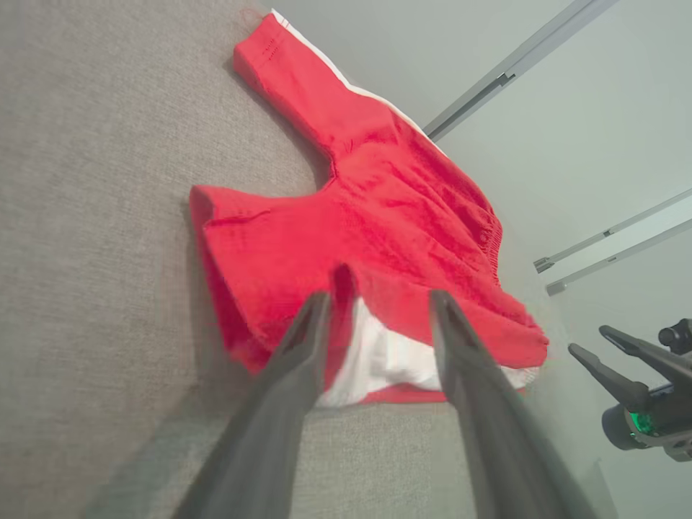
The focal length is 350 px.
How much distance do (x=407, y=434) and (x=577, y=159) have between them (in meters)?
1.129

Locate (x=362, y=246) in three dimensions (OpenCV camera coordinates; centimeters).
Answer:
(1.0, -0.7, 22.1)

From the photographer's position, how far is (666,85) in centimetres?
80.1

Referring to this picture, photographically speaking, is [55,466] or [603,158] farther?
[603,158]

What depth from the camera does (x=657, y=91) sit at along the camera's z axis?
32.03 inches

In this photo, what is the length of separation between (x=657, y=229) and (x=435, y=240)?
58.21 inches

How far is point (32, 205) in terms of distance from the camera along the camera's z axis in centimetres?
12.7

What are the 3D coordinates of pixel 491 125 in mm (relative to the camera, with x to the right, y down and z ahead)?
(377, -347, 879)

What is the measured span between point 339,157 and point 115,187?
13.9cm

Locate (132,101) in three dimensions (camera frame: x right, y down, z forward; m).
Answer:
(-0.099, -0.074, 0.171)

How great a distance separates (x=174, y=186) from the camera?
0.166m

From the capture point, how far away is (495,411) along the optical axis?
0.067 m

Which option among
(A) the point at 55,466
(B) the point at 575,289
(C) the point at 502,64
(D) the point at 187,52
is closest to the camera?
(A) the point at 55,466

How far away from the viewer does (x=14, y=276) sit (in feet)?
0.383

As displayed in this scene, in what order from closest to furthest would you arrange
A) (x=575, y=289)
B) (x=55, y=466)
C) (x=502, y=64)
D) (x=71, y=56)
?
(x=55, y=466), (x=71, y=56), (x=502, y=64), (x=575, y=289)

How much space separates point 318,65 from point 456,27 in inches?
20.67

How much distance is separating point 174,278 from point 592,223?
159.8cm

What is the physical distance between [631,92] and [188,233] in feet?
3.661

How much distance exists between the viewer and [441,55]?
27.56 inches

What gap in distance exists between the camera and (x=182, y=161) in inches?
6.88

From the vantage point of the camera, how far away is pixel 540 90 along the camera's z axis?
797 mm

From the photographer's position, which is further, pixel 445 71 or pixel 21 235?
pixel 445 71

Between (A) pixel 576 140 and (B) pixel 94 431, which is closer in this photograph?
(B) pixel 94 431
